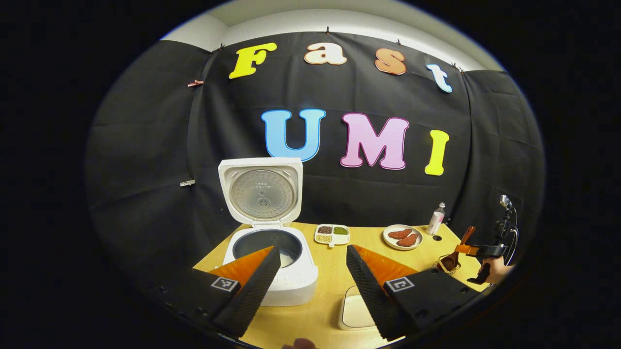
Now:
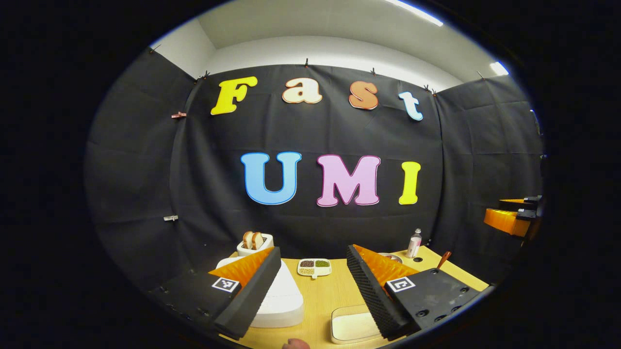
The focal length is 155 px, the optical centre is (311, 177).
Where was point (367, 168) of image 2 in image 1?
[395, 130]
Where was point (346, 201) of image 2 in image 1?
[371, 163]
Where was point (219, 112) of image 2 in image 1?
[237, 75]
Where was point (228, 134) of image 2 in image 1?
[248, 94]
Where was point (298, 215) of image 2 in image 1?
[319, 175]
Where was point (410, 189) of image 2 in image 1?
[437, 159]
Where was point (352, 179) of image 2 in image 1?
[378, 139]
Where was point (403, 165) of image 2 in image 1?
[432, 132]
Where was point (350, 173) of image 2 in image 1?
[377, 134]
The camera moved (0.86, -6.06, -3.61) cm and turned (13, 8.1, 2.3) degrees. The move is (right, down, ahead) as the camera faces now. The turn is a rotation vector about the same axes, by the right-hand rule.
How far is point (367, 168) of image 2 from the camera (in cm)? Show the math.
Same point in image 1: (395, 130)
Lens distortion: too large to triangulate
Depth by eye ≈ 81.4 cm
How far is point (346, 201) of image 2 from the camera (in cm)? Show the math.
Same point in image 1: (371, 163)
Lens distortion: small
Corrected for the turn = (371, 163) rotated by (-13, -8.1, -2.3) degrees = (347, 196)
Disparity in y = 196 - 201 = -5 px, too small to triangulate
Depth by eye ≈ 80.9 cm
